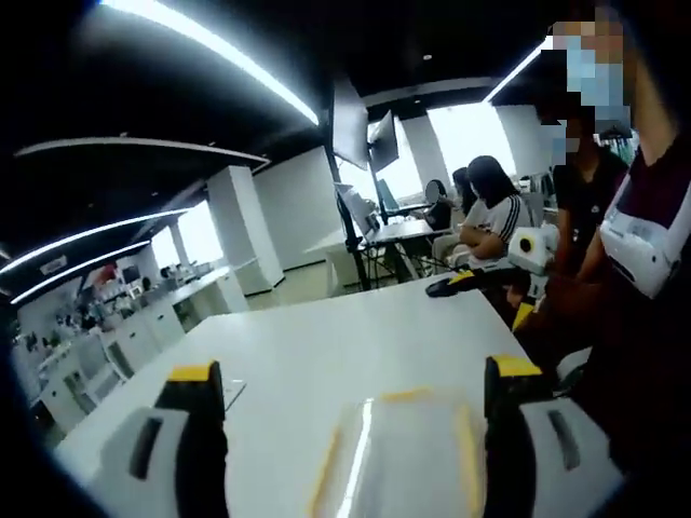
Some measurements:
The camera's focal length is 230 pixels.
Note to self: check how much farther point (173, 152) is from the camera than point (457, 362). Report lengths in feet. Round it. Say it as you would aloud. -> Seven feet.
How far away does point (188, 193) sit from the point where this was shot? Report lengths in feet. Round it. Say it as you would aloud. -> Fourteen feet.
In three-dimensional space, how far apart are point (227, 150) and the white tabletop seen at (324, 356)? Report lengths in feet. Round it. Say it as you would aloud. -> Thirteen feet.
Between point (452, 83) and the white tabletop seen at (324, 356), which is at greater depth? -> Point (452, 83).
